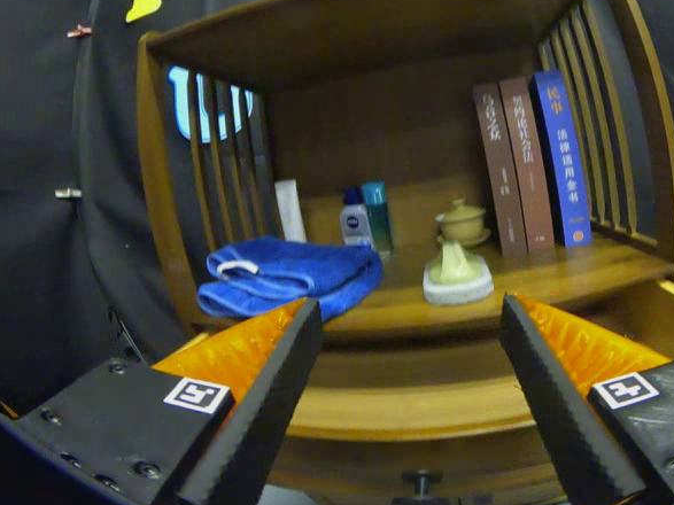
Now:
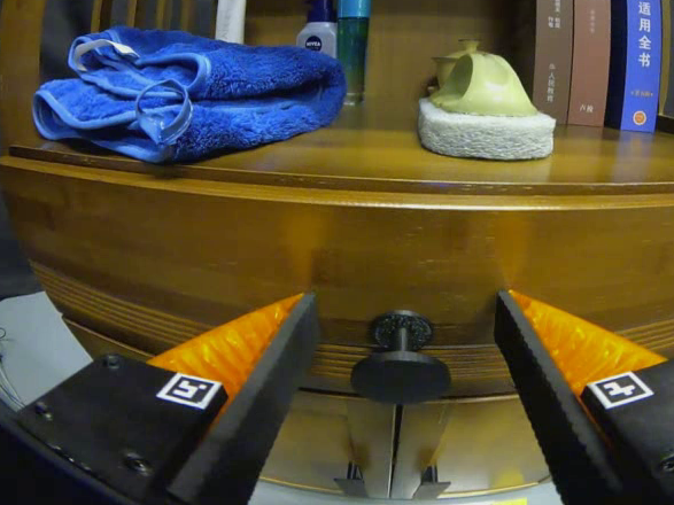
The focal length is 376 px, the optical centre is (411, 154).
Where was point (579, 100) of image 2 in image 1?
[534, 235]
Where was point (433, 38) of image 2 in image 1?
[435, 197]
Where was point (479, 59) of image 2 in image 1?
[446, 250]
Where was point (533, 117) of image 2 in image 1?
[478, 280]
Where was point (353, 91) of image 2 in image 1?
[386, 251]
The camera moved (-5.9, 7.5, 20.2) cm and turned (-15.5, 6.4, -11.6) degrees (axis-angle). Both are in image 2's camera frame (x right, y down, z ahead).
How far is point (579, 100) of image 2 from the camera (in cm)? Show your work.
In image 1: (534, 235)
Lens distortion: too large to triangulate
Depth ≈ 32.6 cm
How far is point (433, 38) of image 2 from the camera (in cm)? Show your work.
In image 1: (435, 197)
Lens distortion: too large to triangulate
Depth ≈ 46.9 cm
